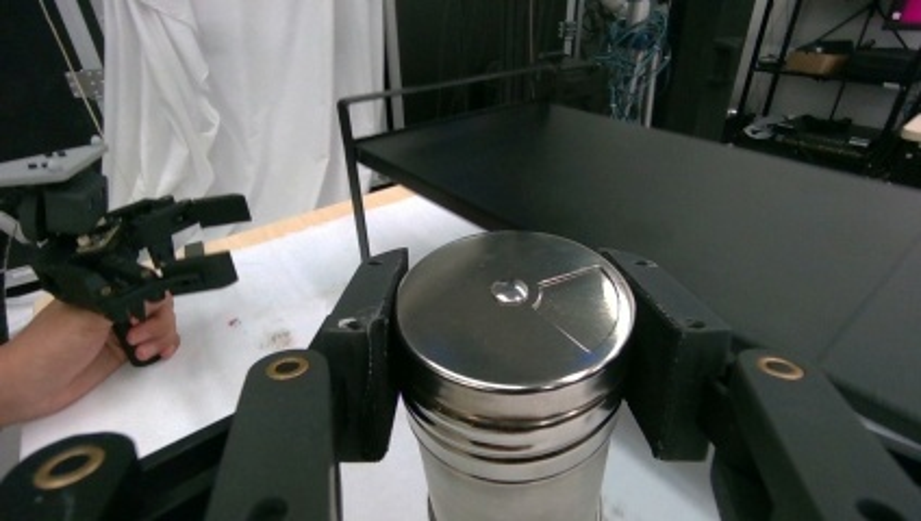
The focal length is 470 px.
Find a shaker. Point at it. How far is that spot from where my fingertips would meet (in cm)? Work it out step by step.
Where the fingertips would meet: pixel (497, 286), depth ~ 11.2 cm
Shaker: pixel (511, 359), depth ~ 7.2 cm
Ahead = object depth - fingertip depth = 7.2 - 11.2 = -4.0 cm
Right of the fingertips ~ -0.1 cm
Down from the fingertips ~ 0.9 cm
Total distance = sqrt(ahead**2 + right**2 + down**2) = sqrt((-4.0)**2 + (-0.1)**2 + 0.9**2) = 4.1 cm
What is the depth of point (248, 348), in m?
0.378
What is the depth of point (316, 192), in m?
1.791
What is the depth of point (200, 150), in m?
1.518
